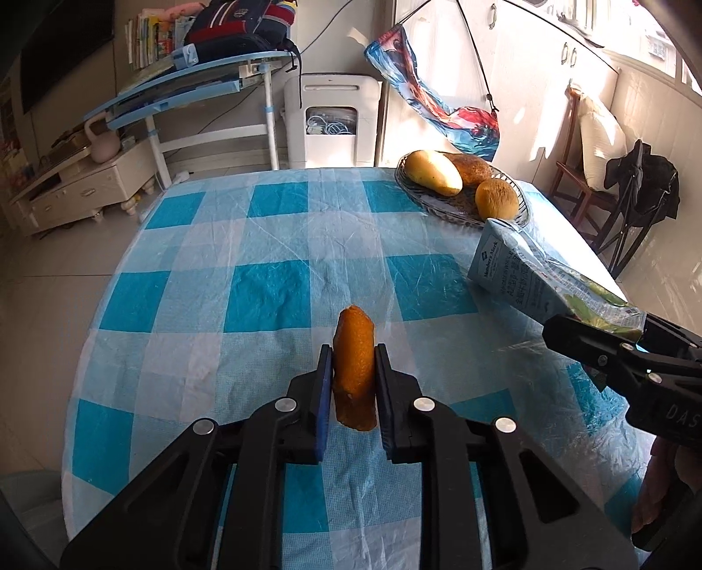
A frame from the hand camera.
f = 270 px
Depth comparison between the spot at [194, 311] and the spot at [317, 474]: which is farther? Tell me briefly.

The spot at [194, 311].

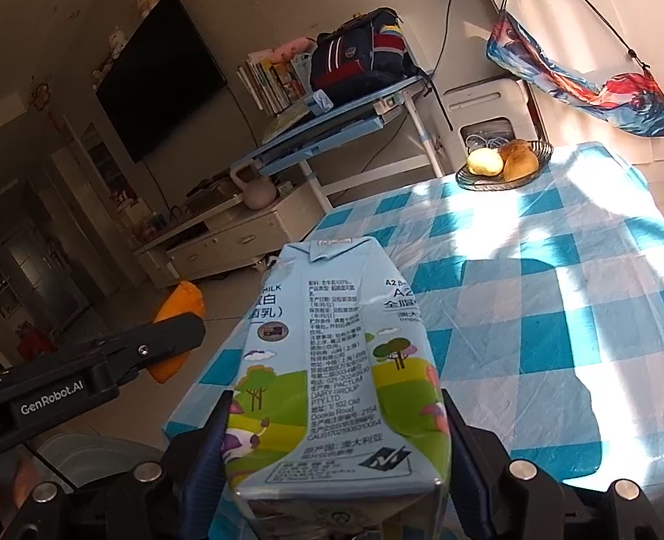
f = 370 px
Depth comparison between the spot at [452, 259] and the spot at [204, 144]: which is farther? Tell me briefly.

The spot at [204, 144].

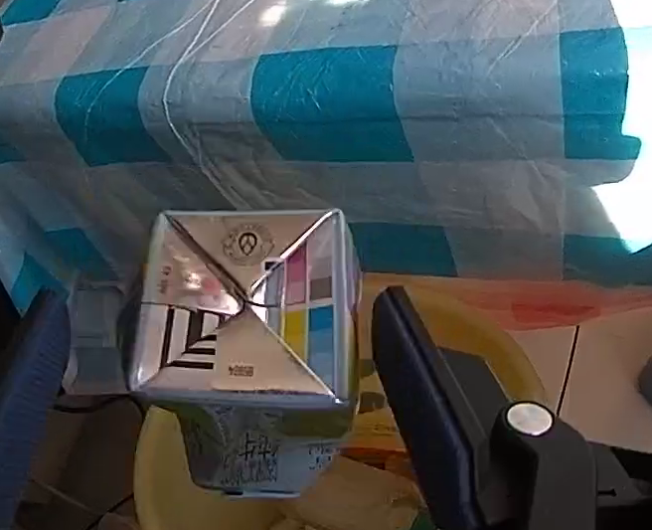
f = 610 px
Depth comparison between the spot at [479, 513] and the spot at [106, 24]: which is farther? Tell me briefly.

The spot at [106, 24].

